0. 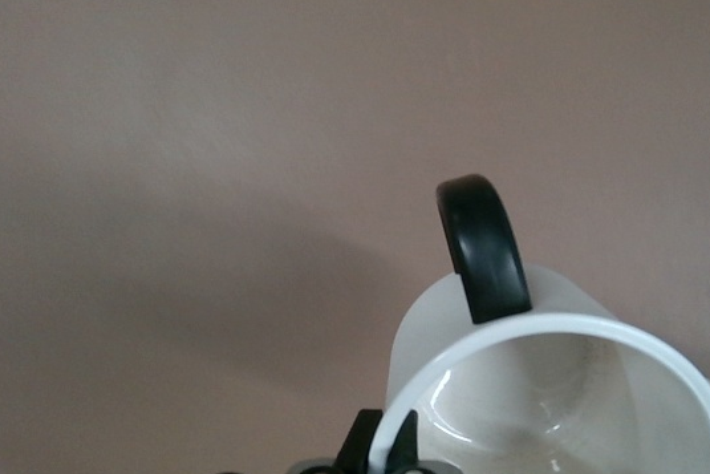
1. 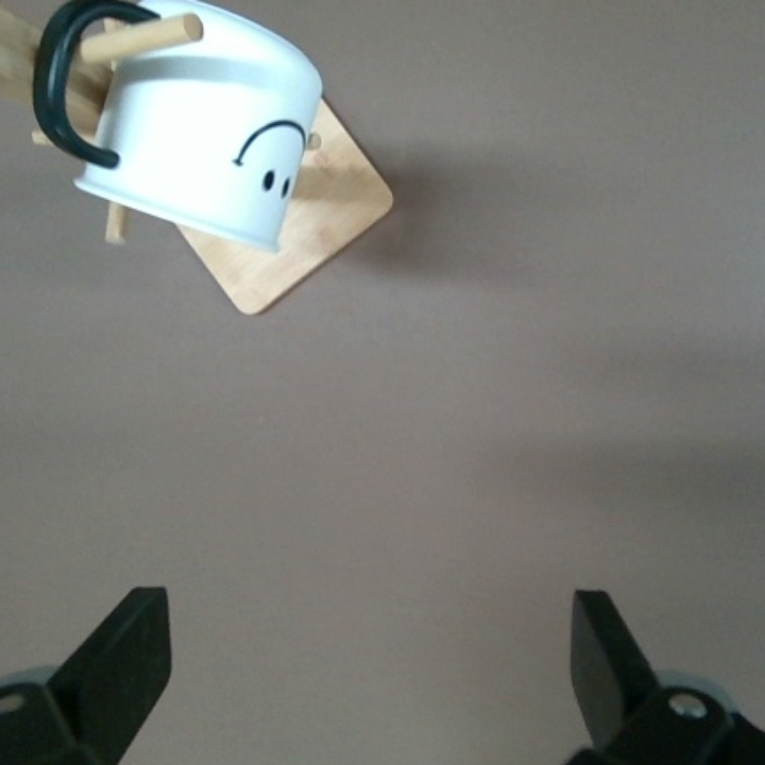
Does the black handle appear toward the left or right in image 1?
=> left
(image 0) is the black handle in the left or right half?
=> right
